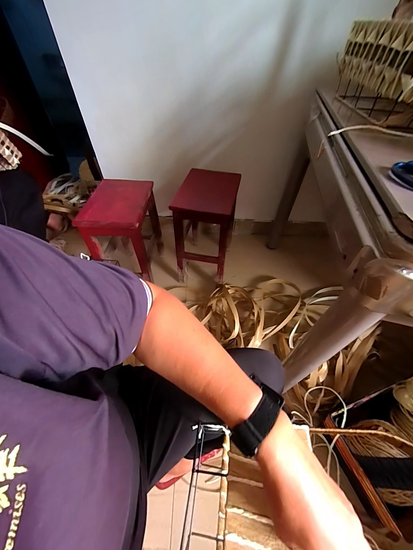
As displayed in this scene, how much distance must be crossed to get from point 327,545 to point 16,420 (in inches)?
10.19

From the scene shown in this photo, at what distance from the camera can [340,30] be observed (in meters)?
0.80

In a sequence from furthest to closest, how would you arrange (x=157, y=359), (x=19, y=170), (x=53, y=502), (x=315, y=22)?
(x=19, y=170)
(x=315, y=22)
(x=157, y=359)
(x=53, y=502)

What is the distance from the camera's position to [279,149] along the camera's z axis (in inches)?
45.43

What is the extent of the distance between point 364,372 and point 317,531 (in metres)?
1.07

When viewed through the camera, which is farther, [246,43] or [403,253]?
[246,43]

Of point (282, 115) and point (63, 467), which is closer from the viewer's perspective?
point (63, 467)

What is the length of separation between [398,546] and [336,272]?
0.96 metres

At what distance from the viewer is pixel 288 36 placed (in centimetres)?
79.3

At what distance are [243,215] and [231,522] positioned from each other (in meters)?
1.33

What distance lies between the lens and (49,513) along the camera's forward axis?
0.516 ft

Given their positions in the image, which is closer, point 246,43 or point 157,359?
point 157,359

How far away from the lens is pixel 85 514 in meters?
0.17

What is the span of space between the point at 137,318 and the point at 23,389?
11.3cm

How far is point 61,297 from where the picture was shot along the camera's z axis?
0.577 ft

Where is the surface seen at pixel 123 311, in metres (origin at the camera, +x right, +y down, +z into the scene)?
(-0.088, 0.039, 0.231)

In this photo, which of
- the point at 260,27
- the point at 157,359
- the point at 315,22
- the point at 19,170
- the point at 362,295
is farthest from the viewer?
the point at 19,170

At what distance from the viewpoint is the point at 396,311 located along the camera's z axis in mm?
315

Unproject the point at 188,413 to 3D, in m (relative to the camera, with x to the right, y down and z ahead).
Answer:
(-0.032, 0.243, 0.383)

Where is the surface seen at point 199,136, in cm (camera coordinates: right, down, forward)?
(-3.8, -73.1, 114.9)

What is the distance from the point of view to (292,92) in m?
0.97

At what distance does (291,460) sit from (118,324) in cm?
20.5

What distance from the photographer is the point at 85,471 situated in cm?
18.6
